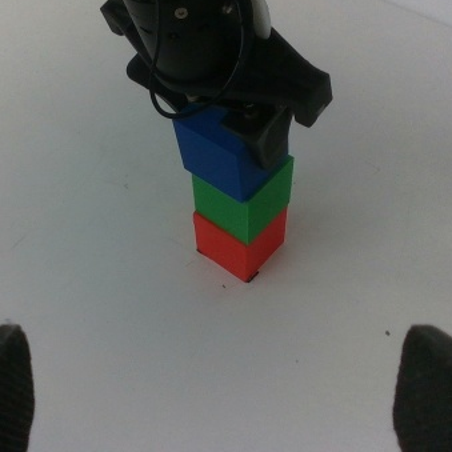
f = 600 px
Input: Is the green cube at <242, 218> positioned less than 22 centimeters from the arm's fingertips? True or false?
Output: false
